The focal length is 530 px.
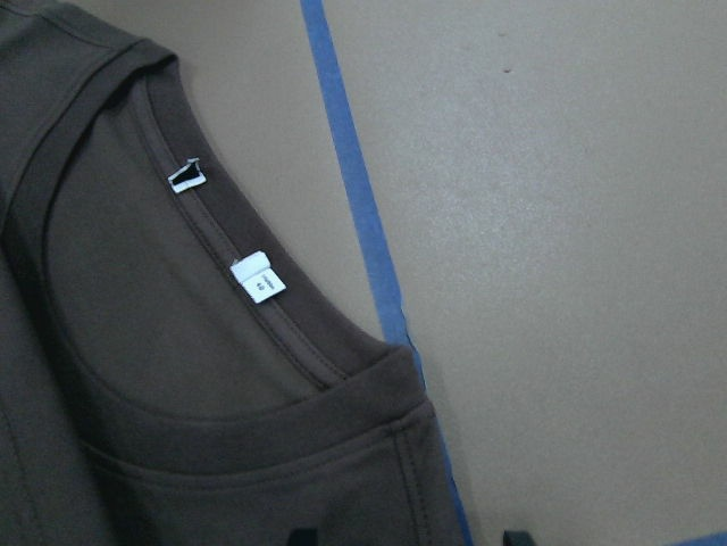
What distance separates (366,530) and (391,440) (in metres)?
0.027

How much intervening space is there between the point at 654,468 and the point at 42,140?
264 millimetres

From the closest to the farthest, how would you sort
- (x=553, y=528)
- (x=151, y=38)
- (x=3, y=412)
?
(x=553, y=528) → (x=3, y=412) → (x=151, y=38)

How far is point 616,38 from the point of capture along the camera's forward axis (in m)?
0.228

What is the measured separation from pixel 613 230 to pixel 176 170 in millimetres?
172

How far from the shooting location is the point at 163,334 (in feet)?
0.616

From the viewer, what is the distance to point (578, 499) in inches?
6.20

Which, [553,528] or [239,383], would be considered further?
[239,383]

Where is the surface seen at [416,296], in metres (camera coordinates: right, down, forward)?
(0.018, 0.009, 0.187)

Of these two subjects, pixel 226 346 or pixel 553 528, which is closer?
pixel 553 528

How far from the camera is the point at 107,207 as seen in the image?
0.693ft

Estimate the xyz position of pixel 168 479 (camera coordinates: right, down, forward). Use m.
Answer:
(-0.063, 0.066, 0.168)

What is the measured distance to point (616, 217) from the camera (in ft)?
0.636

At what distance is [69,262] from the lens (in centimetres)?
20.2

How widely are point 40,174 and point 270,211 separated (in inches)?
4.00

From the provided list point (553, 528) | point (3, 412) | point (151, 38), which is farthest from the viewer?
point (151, 38)

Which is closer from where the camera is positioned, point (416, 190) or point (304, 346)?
point (304, 346)

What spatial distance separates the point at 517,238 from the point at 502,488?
86 millimetres

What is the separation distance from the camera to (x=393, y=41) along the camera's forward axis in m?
0.236

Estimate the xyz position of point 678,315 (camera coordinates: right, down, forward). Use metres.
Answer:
(0.106, 0.015, 0.178)

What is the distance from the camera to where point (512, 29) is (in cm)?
23.4

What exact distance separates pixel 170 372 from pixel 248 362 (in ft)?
0.089

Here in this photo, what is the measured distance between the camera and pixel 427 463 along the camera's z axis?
6.45 inches
